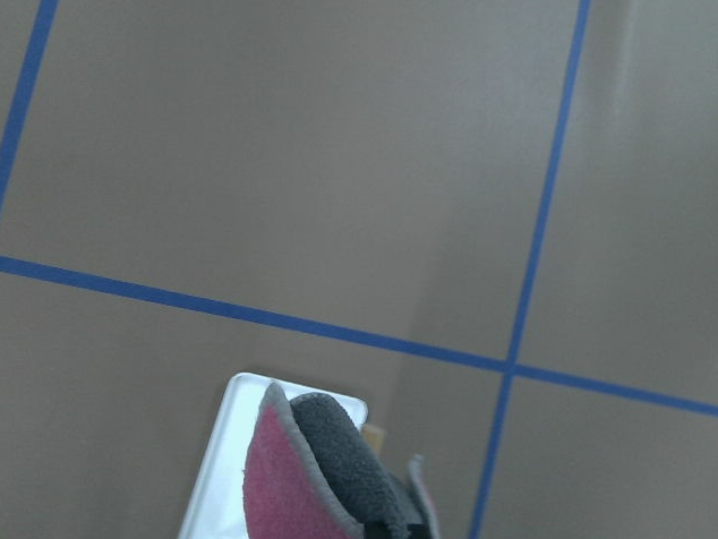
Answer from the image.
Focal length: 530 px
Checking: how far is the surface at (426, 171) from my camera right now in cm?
45.0 cm
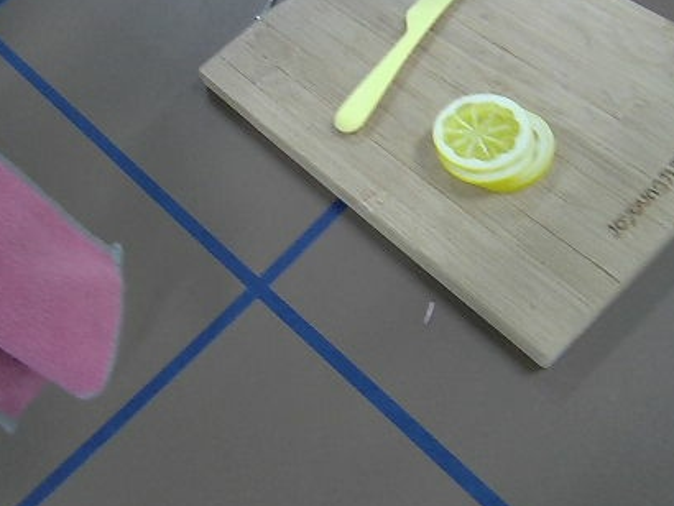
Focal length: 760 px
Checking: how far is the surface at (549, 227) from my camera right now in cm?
46.8 cm
